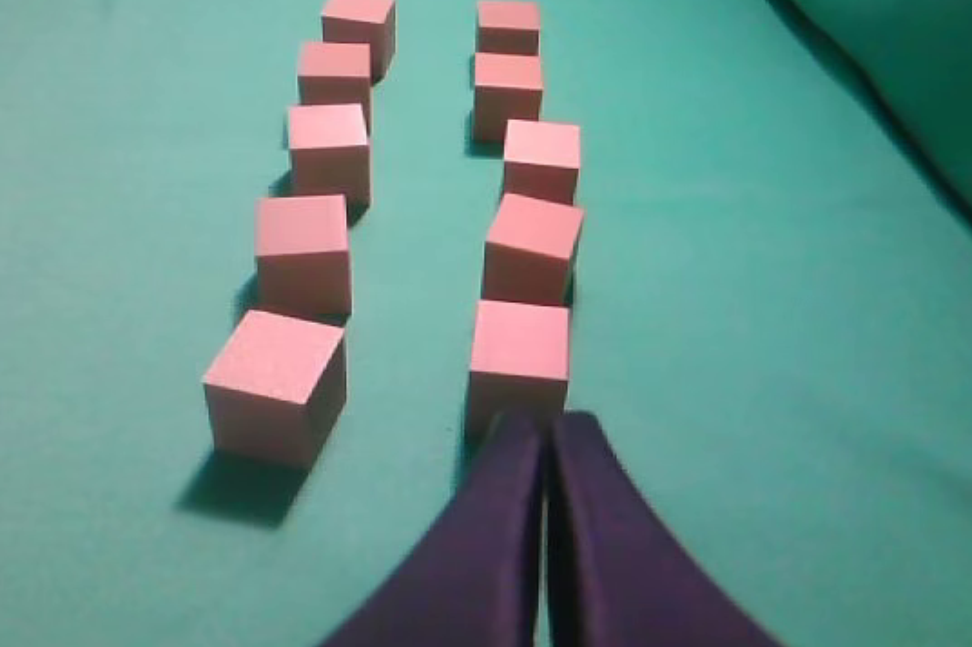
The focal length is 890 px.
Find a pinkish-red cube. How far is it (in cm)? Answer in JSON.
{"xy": [541, 151], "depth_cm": 35.6}
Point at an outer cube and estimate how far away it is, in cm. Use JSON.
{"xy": [303, 245], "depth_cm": 29.5}
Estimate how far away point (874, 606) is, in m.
0.247
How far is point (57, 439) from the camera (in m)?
0.257
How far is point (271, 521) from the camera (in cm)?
24.4
